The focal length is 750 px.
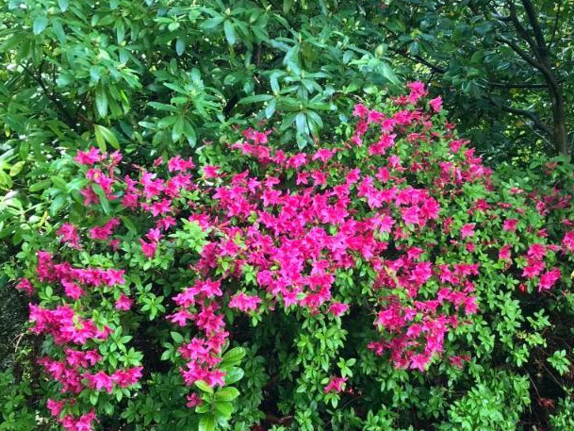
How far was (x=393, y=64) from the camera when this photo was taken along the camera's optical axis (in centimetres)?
362

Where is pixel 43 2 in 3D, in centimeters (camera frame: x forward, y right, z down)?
(273, -87, -76)

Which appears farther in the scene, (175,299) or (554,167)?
(554,167)

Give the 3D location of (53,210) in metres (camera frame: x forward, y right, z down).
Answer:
(2.59, -0.79, -0.02)

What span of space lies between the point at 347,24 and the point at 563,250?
1367mm

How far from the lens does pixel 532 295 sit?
3.18 m

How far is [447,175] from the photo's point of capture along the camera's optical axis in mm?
3069

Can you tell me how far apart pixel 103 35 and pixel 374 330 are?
154 cm

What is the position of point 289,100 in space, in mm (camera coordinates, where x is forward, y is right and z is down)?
(2728, 12, -418)

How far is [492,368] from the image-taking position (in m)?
3.17

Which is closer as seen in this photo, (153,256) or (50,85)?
(153,256)

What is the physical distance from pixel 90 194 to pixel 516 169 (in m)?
2.07

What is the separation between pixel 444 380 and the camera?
10.4 ft

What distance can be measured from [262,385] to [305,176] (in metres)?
0.82

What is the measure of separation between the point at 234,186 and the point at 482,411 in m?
1.32

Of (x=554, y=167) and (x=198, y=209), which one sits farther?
(x=554, y=167)

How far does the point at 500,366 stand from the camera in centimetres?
323

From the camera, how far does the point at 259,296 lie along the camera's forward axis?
2.67 m

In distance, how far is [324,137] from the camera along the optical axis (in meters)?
3.01

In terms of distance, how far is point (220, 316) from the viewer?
8.59 ft

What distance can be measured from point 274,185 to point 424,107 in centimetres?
111
